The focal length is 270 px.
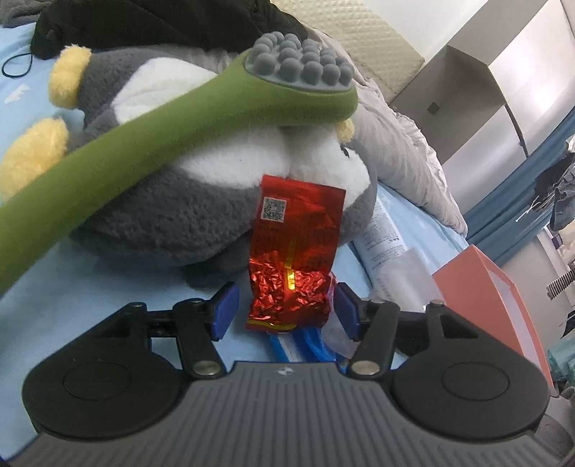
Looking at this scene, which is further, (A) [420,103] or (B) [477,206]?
(B) [477,206]

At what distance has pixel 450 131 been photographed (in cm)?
164.6

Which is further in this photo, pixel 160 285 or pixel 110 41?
pixel 110 41

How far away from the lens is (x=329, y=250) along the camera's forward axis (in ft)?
0.51

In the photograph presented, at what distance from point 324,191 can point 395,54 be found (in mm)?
1838

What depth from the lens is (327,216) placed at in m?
0.15

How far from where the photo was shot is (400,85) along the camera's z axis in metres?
1.60

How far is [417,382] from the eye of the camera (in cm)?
5.1

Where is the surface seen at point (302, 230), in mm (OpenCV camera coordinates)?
(8, 2, 154)

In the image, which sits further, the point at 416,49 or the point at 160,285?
the point at 416,49

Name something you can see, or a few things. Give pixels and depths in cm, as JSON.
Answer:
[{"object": "red foil packet", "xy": [293, 259], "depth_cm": 15.5}, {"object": "plush", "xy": [173, 212], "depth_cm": 10.9}, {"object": "green brush", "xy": [151, 133], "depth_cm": 9.2}]

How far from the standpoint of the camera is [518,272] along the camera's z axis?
163.8 cm

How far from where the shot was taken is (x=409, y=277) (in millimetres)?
151

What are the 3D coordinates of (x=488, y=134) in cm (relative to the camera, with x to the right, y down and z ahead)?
(142.1, -65.2, 144.5)

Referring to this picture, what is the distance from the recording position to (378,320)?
8.7 cm

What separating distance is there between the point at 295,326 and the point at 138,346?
0.324ft

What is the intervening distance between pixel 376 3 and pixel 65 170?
6.286ft

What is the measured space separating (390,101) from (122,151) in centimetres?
199.9
